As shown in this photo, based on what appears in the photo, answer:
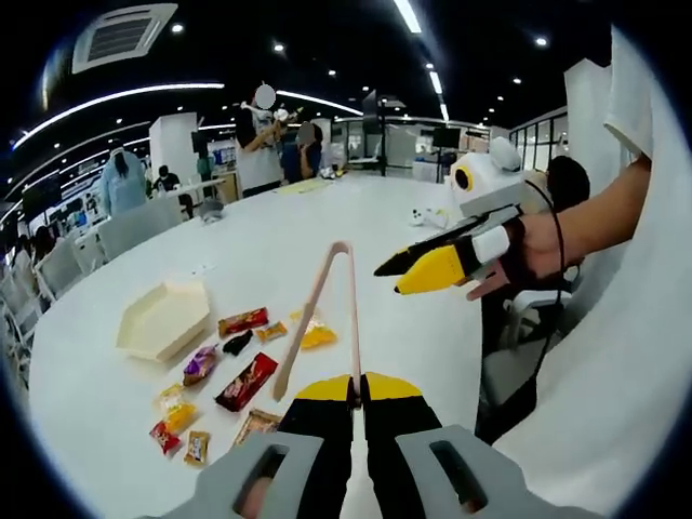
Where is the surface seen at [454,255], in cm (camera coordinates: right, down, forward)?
(7.1, -0.8, 14.6)

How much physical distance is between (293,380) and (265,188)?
1.467 m

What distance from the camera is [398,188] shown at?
132.3cm

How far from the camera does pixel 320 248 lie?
566 mm

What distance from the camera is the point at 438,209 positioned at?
908 mm

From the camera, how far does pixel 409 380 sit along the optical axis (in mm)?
246

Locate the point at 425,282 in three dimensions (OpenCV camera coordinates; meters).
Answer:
(0.049, 0.010, 0.147)

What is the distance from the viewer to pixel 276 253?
544 mm

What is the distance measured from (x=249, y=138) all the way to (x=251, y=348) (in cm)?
145.4

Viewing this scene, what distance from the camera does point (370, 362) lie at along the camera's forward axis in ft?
0.890

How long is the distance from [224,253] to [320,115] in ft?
22.870

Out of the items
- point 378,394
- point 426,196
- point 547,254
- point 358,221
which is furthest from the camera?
point 426,196

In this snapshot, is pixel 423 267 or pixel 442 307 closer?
pixel 423 267

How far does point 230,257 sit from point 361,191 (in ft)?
2.828

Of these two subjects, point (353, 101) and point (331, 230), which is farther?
point (353, 101)

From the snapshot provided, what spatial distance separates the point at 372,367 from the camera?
266mm

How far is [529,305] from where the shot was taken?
521mm
